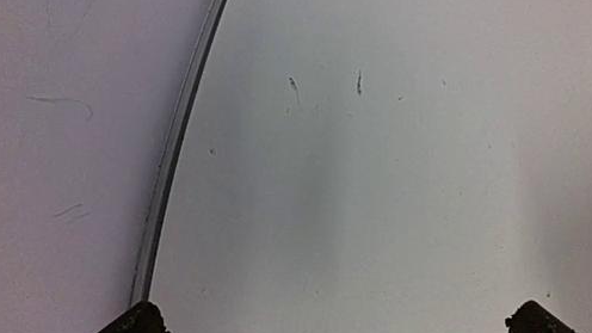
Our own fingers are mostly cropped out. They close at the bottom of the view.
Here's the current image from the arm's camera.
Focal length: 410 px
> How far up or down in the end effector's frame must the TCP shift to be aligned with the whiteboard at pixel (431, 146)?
down: 8.8cm
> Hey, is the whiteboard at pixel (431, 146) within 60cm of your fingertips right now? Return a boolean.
true
